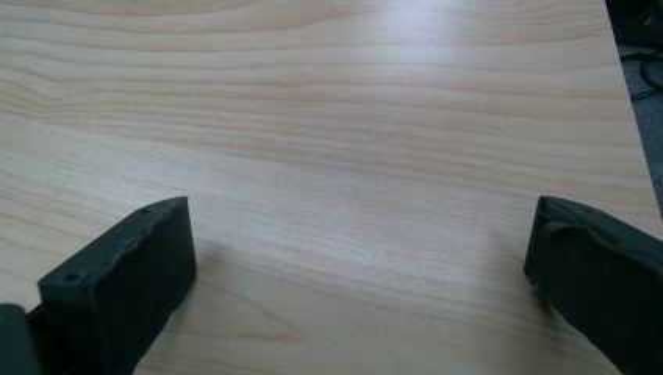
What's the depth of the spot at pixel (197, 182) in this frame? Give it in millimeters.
112 mm

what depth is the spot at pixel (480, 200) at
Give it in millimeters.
108 mm

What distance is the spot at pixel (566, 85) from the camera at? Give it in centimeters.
13 cm

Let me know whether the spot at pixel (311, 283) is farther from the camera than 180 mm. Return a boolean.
false

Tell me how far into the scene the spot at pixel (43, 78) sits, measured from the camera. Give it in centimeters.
13 cm

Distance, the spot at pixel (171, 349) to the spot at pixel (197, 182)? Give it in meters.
0.05 m

